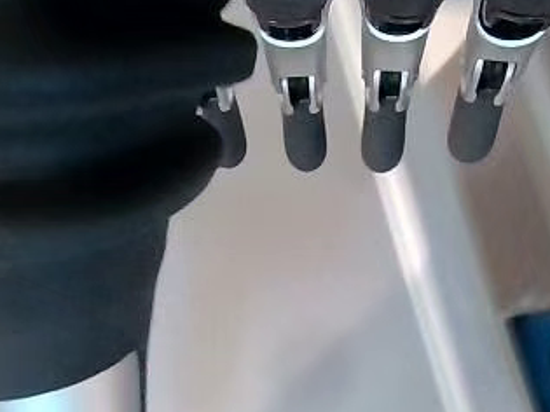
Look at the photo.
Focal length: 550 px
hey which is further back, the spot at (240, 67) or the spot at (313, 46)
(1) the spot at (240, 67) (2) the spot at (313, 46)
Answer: 2
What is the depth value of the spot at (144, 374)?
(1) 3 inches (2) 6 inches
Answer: 1
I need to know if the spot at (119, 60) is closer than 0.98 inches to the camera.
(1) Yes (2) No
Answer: 2
